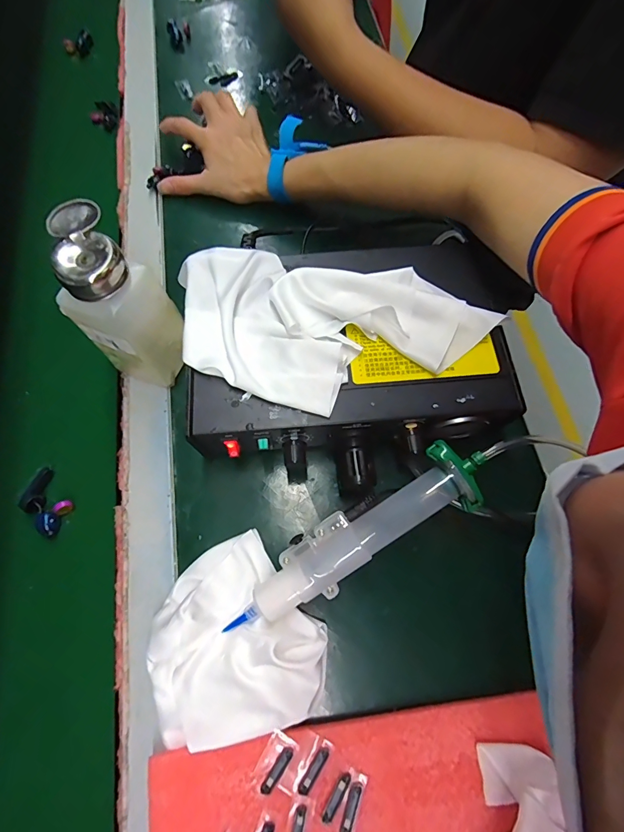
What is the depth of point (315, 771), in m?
0.240
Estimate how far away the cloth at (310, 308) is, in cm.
28.8
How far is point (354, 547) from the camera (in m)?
0.246
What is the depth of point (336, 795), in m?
0.236
